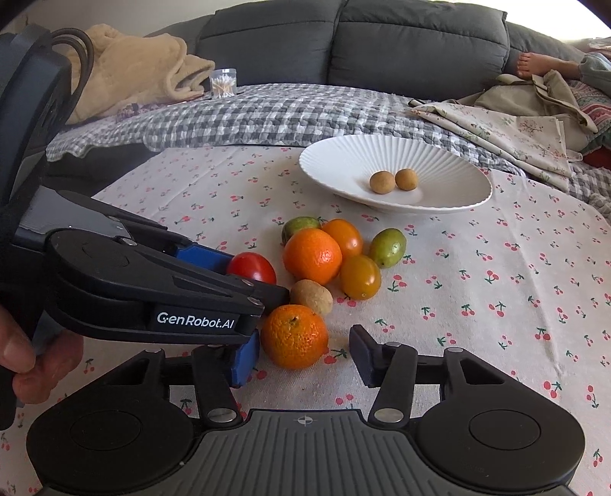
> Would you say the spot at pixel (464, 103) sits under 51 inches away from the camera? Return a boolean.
true
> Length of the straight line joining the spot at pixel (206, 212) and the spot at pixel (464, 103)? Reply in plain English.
It's about 30.2 inches.
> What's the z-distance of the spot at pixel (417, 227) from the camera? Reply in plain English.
Roughly 10.4 inches from the viewpoint.
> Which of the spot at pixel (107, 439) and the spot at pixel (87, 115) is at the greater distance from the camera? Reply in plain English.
That's the spot at pixel (87, 115).
